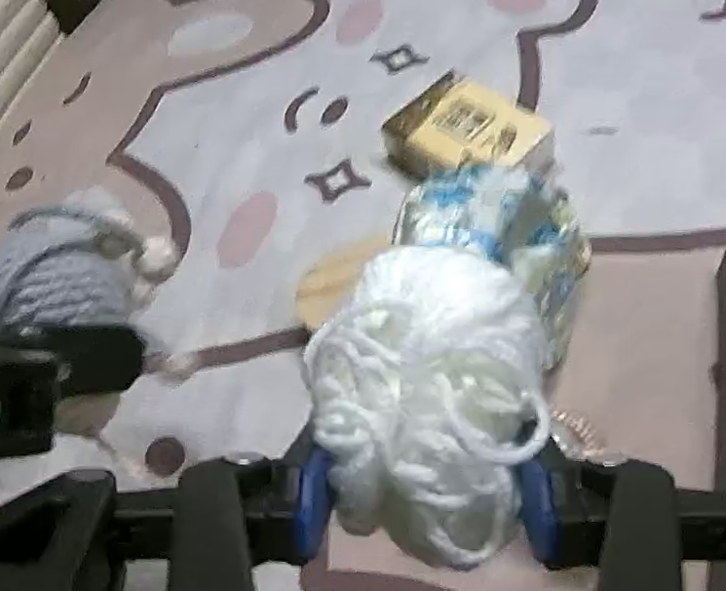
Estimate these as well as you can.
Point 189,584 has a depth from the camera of 0.068 m.
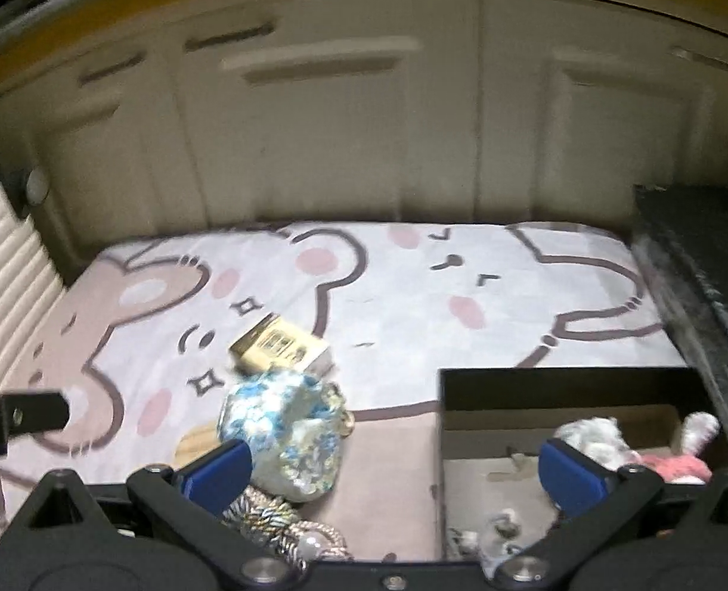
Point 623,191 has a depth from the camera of 0.482 m.
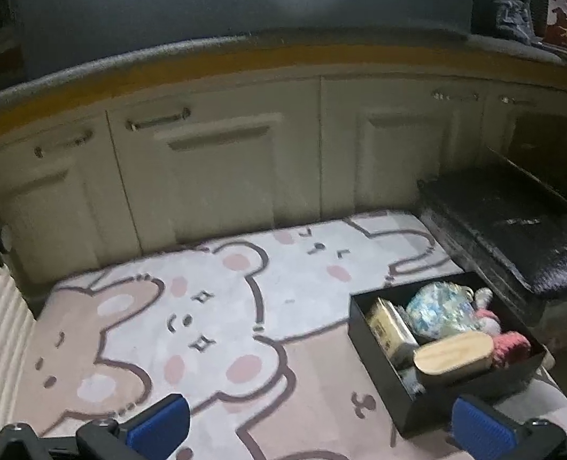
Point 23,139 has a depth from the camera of 0.562 m.
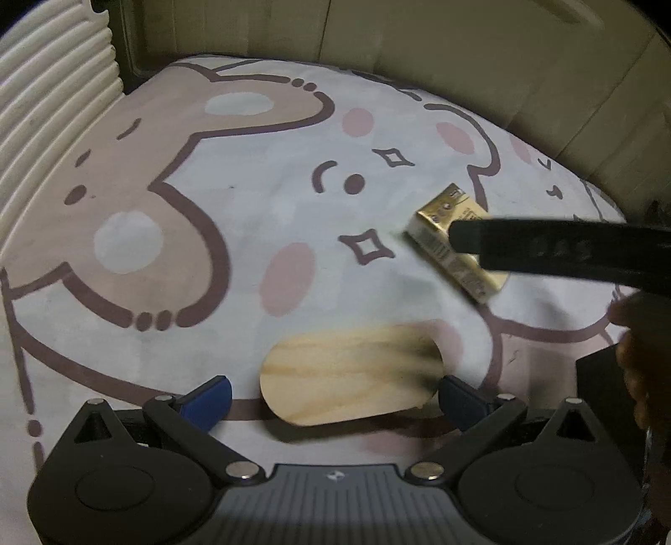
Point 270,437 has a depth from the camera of 0.149 m.
